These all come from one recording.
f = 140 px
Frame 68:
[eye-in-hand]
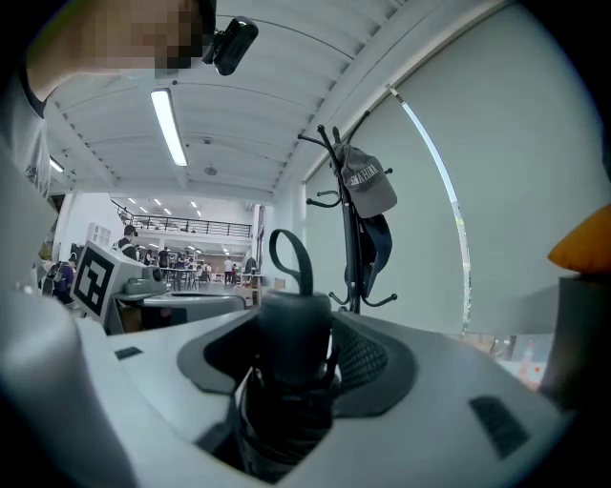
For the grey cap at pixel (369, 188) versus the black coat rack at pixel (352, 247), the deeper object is the black coat rack.
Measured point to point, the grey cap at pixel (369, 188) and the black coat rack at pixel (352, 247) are 17cm apart.
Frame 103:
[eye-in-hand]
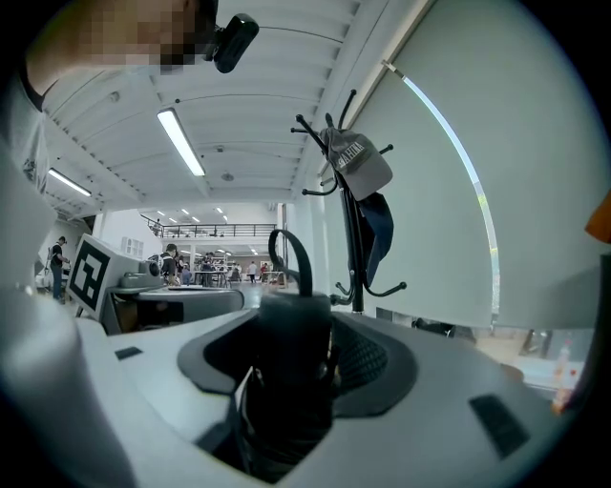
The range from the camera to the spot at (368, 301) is 114cm.
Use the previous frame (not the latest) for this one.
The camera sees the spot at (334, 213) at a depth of 152cm.
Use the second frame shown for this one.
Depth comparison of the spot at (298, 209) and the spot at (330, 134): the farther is the spot at (298, 209).
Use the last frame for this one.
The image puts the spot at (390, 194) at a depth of 91cm.
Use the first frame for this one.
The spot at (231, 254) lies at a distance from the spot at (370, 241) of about 371cm.
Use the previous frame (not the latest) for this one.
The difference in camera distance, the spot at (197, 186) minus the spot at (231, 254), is -101cm.
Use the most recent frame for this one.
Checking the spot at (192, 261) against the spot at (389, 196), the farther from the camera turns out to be the spot at (192, 261).
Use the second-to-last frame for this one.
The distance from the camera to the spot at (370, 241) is 42cm.
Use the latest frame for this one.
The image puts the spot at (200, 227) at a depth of 361cm.
